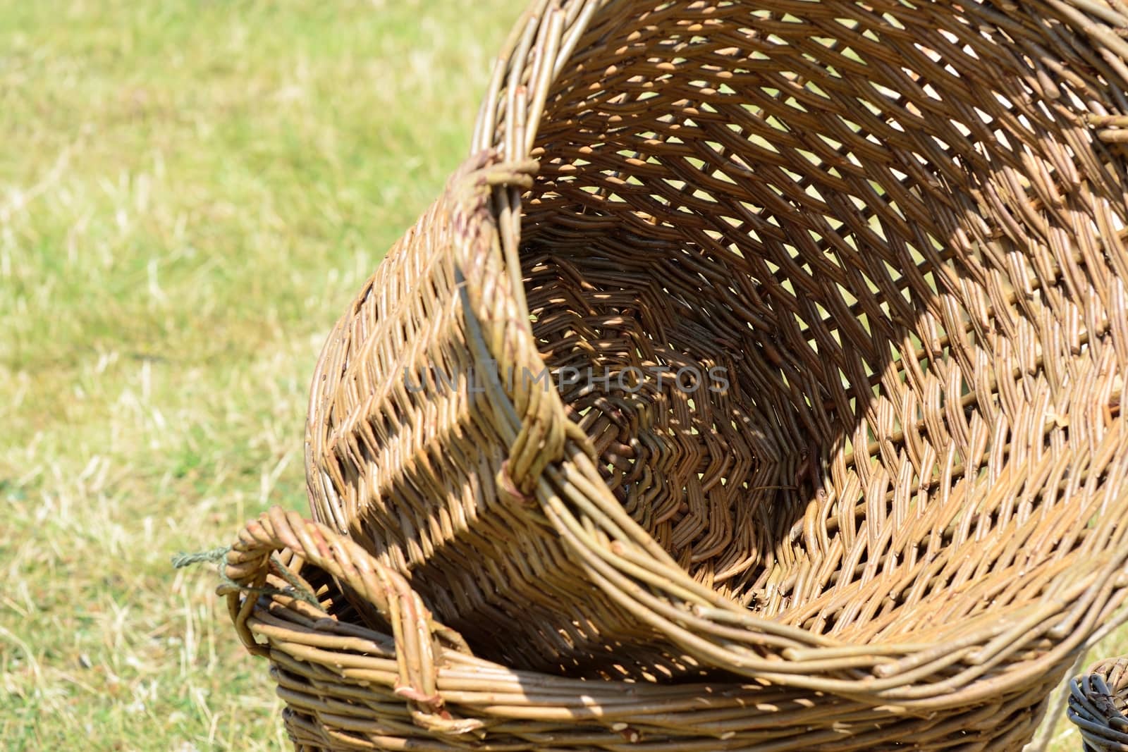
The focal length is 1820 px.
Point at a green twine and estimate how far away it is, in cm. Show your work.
Pixel: (223, 578)
Endpoints: (178, 554), (319, 602)
Size in the image = √((319 - 178)² + (602 - 554)²) = 149 px
True size ≈ 9.0 cm
Distance = focal length × true size / size in the image = 1820 × 9.0 / 149 = 109.9 cm
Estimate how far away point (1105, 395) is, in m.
1.157
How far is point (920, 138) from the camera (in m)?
1.313
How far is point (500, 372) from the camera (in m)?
0.969
